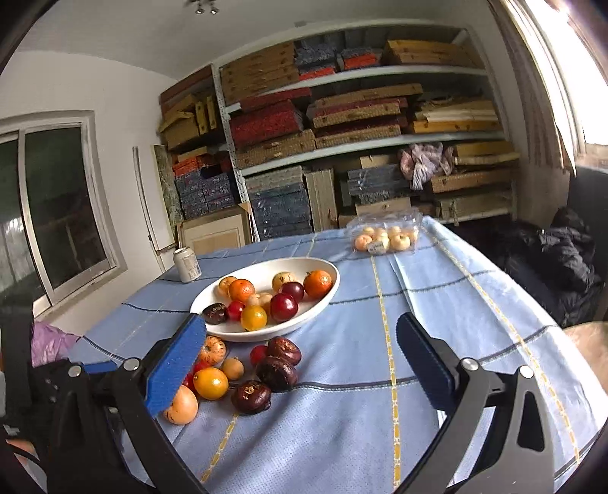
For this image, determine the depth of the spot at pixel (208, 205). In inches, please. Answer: Maybe 66.3 in.
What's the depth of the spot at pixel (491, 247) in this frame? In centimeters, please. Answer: Its depth is about 115.2 cm.
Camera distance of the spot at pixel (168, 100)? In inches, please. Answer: Estimated at 58.6 in.
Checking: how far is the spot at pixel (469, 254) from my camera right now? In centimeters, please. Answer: I'd estimate 36.9 cm.
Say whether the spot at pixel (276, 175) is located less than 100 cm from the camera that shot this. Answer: nope
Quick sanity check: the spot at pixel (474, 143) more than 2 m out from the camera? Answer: nope
